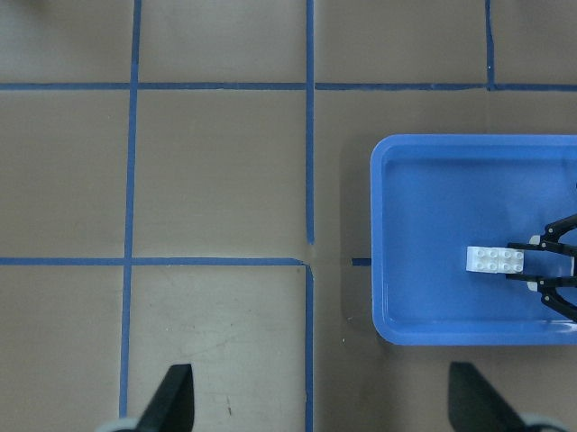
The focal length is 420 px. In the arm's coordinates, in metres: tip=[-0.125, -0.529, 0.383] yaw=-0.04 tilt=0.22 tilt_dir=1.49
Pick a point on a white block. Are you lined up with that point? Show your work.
White block: pixel (483, 260)
Spot straight below the gripper: (301, 293)
Offset right in the picture ≈ 0.230 m
Offset up in the picture ≈ 0.038 m
Picture right, in the arm's axes = (cos(yaw), sin(yaw)) = (cos(-0.04), sin(-0.04)) = (0.999, -0.040)
Picture up, in the arm's axes = (-sin(yaw), cos(yaw)) = (0.040, 0.999)
Move = offset right × picture right + offset up × picture up = 0.230 × (0.999, -0.040) + 0.038 × (0.040, 0.999) = (0.231, 0.029) m
Goal = tip + move = (-0.125, -0.529) + (0.231, 0.029) = (0.106, -0.500) m
Distance to move = √(0.231² + 0.029²) = 0.233 m
Lined up (within 0.02 m)? 0.233 ≥ 0.02, so no
